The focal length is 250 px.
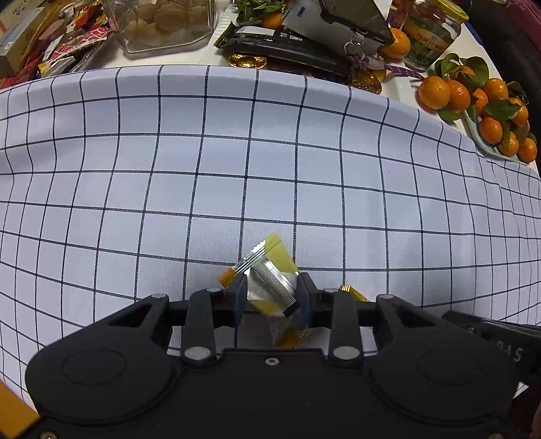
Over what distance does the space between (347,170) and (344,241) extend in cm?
6.4

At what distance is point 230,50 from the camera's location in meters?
0.212

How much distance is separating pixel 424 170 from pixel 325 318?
0.687 ft

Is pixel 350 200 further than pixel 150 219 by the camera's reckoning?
Yes

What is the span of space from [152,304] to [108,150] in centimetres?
17.9

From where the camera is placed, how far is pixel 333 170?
0.213m

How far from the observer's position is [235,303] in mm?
104

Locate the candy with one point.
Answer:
(351, 292)

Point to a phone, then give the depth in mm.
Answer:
[351,17], 160 mm

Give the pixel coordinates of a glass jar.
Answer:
[429, 34]

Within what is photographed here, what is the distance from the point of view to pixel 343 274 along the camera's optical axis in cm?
19.3

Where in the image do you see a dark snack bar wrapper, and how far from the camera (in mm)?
(280, 44), 206 mm

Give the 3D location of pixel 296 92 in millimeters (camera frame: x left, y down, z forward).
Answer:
(-20, -107, 193)

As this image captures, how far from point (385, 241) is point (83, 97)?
0.306 m

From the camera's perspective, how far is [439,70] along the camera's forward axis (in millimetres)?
242

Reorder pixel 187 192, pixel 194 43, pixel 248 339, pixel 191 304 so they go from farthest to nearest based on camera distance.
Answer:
pixel 194 43
pixel 187 192
pixel 248 339
pixel 191 304

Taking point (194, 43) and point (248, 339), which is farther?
point (194, 43)

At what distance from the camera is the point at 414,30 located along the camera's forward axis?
0.685 ft

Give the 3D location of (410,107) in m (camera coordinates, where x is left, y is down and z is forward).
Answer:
(-0.140, -0.114, 0.209)

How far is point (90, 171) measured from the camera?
0.618ft

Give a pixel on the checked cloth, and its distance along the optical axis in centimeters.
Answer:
[236,162], 20.5 centimeters

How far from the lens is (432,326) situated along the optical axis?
0.068m
